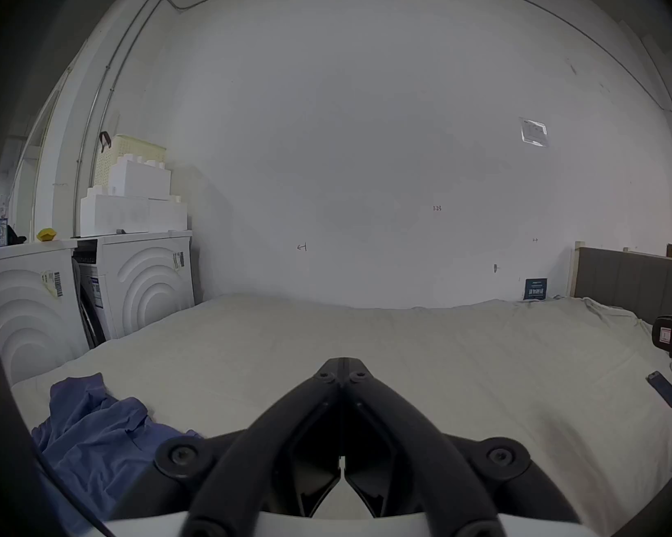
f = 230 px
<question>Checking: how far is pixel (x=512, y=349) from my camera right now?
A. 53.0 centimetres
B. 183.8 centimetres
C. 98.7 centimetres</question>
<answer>A. 53.0 centimetres</answer>
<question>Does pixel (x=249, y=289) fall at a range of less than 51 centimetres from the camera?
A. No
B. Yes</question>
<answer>A. No</answer>
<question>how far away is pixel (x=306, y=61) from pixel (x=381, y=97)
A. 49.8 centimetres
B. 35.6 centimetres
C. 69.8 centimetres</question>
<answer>A. 49.8 centimetres</answer>
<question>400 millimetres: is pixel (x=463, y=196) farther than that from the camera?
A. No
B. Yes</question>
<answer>B. Yes</answer>
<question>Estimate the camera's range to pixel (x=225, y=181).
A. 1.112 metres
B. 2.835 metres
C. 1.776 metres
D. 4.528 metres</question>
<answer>A. 1.112 metres</answer>
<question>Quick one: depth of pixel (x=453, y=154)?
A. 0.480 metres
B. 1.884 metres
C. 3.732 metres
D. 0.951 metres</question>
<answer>D. 0.951 metres</answer>
